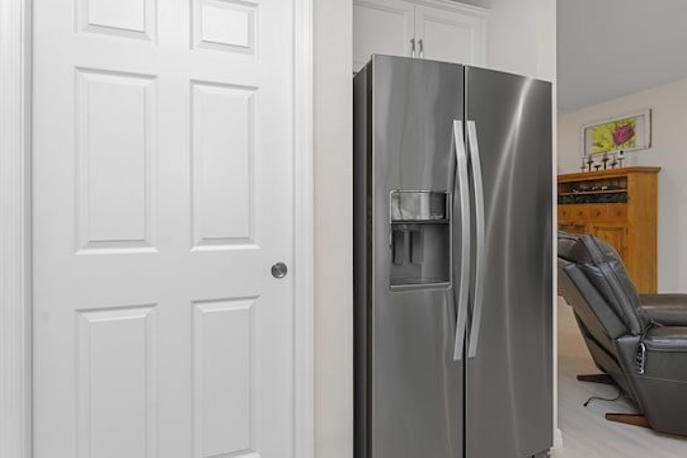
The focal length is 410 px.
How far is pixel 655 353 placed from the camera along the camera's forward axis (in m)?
2.19

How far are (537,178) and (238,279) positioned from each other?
141cm

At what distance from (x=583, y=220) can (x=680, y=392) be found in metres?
3.69

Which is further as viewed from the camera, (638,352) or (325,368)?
(638,352)

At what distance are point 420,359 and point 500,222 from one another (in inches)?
27.0

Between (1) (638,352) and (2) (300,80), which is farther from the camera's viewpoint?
(1) (638,352)

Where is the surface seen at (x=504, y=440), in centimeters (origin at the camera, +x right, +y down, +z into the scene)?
(72, 95, 181)

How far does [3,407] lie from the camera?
116cm

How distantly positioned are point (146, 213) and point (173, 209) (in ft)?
0.30

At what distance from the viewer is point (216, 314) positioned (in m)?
1.51

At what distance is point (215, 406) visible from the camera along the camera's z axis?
1.49m

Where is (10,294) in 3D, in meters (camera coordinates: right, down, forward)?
(-1.02, 0.20, 1.18)

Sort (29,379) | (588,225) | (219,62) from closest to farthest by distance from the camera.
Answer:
(29,379) < (219,62) < (588,225)

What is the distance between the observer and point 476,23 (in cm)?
238

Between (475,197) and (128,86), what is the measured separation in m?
1.39

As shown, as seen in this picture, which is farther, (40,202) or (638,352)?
(638,352)

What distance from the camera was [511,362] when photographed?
1.83m

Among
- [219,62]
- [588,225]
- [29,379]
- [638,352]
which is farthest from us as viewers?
[588,225]

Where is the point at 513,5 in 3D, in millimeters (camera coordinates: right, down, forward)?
(893, -1177, 2234)

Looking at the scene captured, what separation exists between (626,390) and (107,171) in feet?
9.72

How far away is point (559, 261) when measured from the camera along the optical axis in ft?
8.21

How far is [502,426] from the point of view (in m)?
1.81

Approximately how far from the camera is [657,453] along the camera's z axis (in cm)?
207
